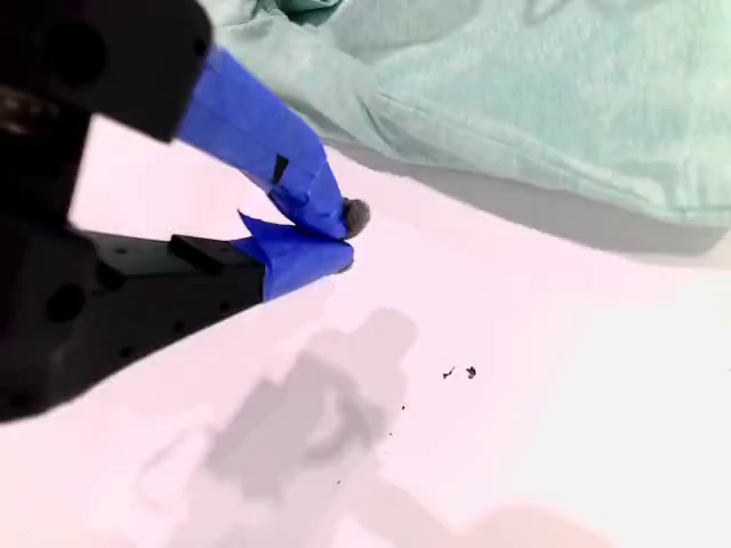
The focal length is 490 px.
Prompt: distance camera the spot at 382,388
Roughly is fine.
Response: 0.15 meters

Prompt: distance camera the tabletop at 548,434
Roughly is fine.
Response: 0.13 meters

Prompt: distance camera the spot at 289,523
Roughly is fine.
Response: 0.15 meters

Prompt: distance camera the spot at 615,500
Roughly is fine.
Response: 0.12 meters

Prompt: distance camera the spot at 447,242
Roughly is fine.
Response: 0.15 meters

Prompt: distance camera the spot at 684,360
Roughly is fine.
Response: 0.12 meters

